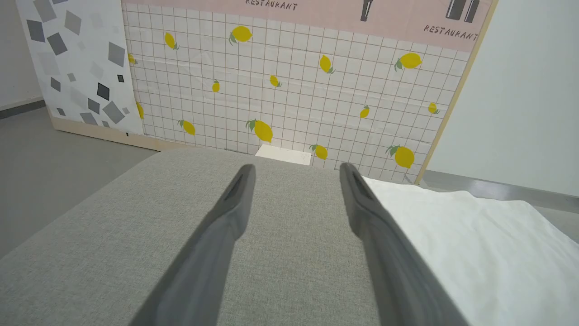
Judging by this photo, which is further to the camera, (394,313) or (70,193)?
(70,193)

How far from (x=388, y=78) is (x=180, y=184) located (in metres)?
0.763

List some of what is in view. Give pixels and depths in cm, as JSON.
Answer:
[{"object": "lemon tiles", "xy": [290, 90], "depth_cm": 86.2}]

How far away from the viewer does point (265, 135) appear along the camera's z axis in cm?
97.1

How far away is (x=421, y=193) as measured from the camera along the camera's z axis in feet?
1.287

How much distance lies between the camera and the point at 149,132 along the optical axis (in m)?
1.068

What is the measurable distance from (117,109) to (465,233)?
132.4cm

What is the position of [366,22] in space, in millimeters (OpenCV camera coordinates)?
(258, -441, 723)

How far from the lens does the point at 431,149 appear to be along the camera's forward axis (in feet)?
2.872

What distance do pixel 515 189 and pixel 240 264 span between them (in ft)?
4.867

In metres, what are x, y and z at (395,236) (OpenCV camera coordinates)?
(0.038, 0.028, 0.077)

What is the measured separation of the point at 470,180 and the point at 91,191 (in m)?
1.700

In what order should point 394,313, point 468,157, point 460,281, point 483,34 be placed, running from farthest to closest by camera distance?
point 468,157
point 483,34
point 460,281
point 394,313

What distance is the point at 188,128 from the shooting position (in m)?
1.020

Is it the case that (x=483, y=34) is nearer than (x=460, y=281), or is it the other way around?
(x=460, y=281)

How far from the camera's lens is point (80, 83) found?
98.0 cm

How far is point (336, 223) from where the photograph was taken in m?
0.299

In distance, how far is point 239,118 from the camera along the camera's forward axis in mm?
952
